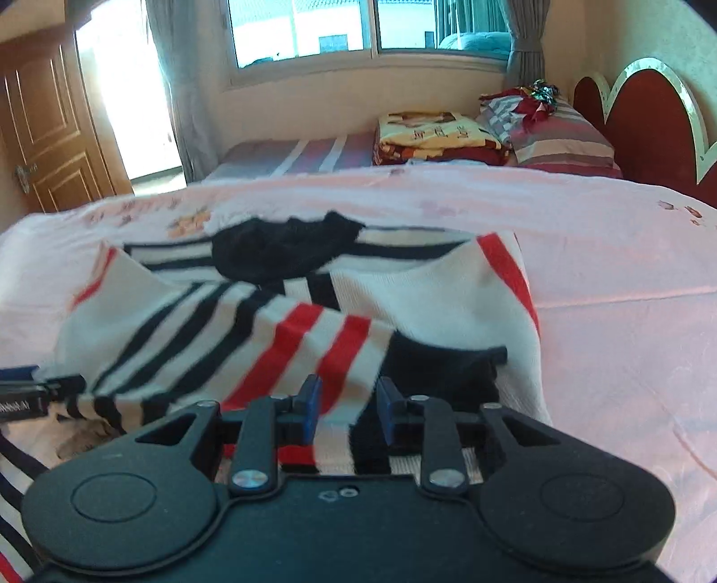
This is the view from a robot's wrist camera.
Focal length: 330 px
Q1. Which object lies further away from the lens, the point at (367,56) or the point at (513,351)?
A) the point at (367,56) B) the point at (513,351)
A1. A)

Q2. The point at (304,189) or the point at (316,299), which one's closer?
A) the point at (304,189) B) the point at (316,299)
A2. B)

Q3. 0.2 metres: is the point at (207,256) farther than that from the camera?
A) Yes B) No
A3. A)

Q4. Checking: how far is the point at (616,350) from my camera right now?
A) 0.284 metres B) 0.190 metres
A4. B)

Q5. 0.66 metres: is the point at (519,98) farther than that from the camera?
A) No B) Yes
A5. B)

Q6. what's the real distance the point at (304,189) to the point at (367,56)
A) 2.642 metres B) 1.589 metres C) 0.956 metres
A6. B)

